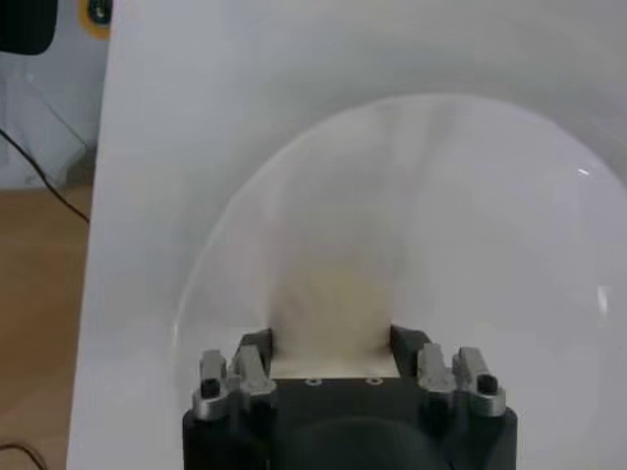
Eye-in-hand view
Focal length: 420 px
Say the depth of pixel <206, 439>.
approx. 13.1 centimetres
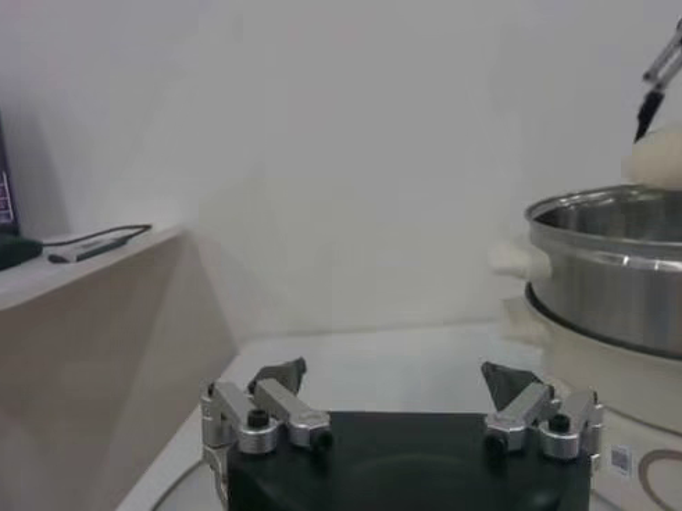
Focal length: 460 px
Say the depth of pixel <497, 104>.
approx. 61.9 centimetres
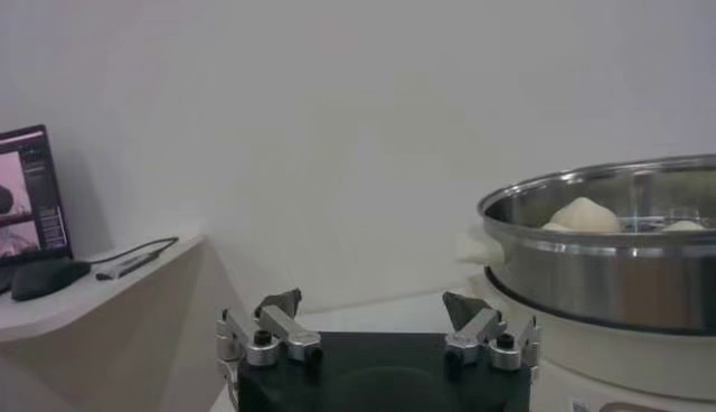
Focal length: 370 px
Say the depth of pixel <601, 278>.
approx. 26.9 centimetres
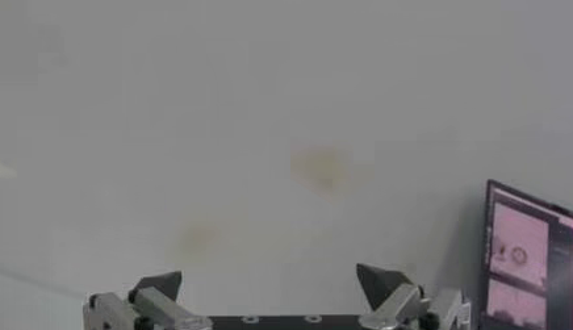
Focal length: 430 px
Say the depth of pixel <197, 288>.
approx. 67.0 centimetres
